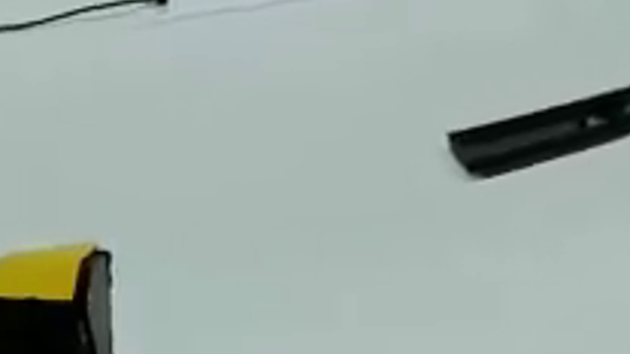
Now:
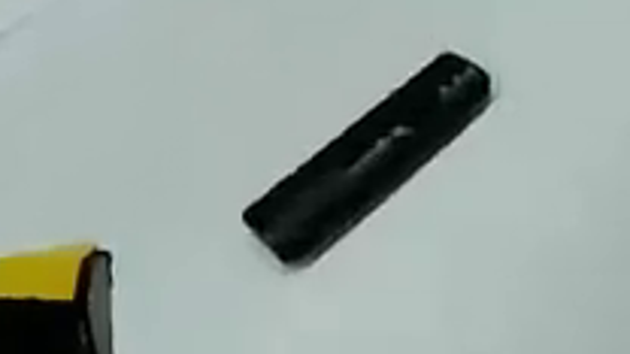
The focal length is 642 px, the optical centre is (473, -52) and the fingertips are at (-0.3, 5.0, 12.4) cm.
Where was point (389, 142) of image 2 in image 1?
[577, 124]
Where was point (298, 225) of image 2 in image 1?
[492, 153]
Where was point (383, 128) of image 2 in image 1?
[575, 115]
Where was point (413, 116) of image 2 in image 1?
[600, 111]
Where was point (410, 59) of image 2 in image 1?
[608, 87]
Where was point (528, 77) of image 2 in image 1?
out of view
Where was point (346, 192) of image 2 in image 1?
[536, 143]
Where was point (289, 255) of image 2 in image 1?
[476, 168]
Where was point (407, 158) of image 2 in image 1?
[587, 137]
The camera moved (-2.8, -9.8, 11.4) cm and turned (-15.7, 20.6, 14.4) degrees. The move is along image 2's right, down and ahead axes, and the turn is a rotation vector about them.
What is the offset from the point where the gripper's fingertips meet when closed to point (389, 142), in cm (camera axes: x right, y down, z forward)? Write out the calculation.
Match in image 1: (577, 124)
Lens distortion: small
Without the rotation = (577, 124) rotated by (15.7, -20.6, -14.4) degrees = (363, -58)
Shift in y = -58 − 142 = -200 px
Pixels from centre = -58 − (-52) = -6 px
Depth = (focal length × move down − pixels from centre × move ahead) ÷ shift = (642 × (-9.8) − (-6) × 11.4) ÷ (-200) = (-6291.6 − (-68.4)) ÷ (-200) = -6223.2 ÷ (-200) = 31.1 cm
Right of the camera ≈ -4.2 cm
Down from the camera ≈ 9.7 cm
From the fingertips = (right, down, depth) − fingertips = (-4.2, 9.7, 31.1) − (-0.3, 5.0, 12.4) = (-3.9, 4.7, 18.7) cm
Would closing now pinch that exact spot? no
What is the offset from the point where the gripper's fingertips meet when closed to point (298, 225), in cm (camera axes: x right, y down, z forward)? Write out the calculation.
Match in image 1: (492, 153)
Lens distortion: too large to triangulate
Estimated depth ≈ 26.8 cm
Right of the camera ≈ -8.0 cm
Down from the camera ≈ 12.7 cm
From the fingertips = (right, down, depth) − fingertips = (-8.0, 12.7, 26.8) − (-0.3, 5.0, 12.4) = (-7.7, 7.7, 14.4) cm
Would closing now pinch that exact spot? no
